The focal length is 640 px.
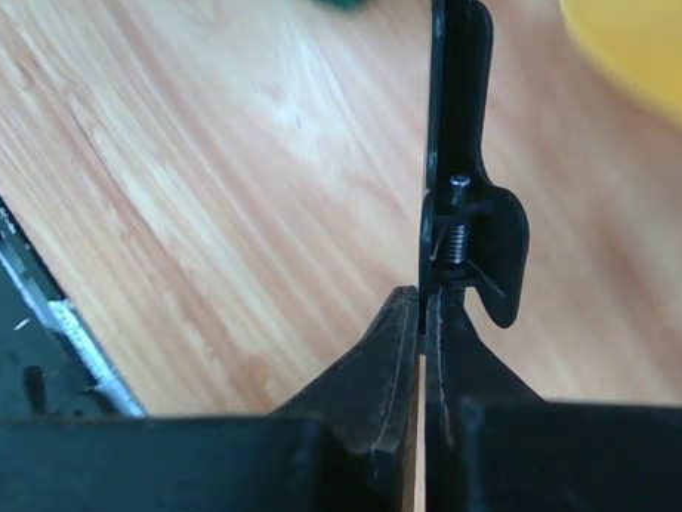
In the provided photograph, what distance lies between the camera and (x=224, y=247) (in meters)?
0.34

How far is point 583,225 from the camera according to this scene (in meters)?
0.28

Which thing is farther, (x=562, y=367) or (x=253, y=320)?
(x=253, y=320)

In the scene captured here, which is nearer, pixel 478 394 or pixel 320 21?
pixel 478 394

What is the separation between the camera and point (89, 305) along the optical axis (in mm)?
376

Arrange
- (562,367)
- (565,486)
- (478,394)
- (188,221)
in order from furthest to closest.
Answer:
1. (188,221)
2. (562,367)
3. (478,394)
4. (565,486)

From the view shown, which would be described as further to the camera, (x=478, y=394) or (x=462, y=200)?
(x=462, y=200)

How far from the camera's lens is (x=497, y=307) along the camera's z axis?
0.14 meters

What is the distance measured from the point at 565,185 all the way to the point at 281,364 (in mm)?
170

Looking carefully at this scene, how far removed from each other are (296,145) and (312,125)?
0.01 metres

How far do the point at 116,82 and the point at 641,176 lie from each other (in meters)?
0.27

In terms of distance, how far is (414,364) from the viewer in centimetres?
9.8

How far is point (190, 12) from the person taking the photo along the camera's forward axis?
0.33 meters

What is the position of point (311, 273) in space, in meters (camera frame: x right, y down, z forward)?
(-0.014, 0.008, 0.326)

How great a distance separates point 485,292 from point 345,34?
198 millimetres

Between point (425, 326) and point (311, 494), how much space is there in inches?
3.28

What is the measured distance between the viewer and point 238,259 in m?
0.34

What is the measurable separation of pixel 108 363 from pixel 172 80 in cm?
16.2

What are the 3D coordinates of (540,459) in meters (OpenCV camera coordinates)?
(0.010, 0.011, 0.032)

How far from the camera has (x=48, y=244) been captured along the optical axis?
14.96 inches

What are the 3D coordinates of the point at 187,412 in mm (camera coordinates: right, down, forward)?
(-83, 85, 364)

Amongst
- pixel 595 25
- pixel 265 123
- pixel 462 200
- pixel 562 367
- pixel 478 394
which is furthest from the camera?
pixel 265 123

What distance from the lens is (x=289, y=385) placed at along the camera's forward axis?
34.0cm
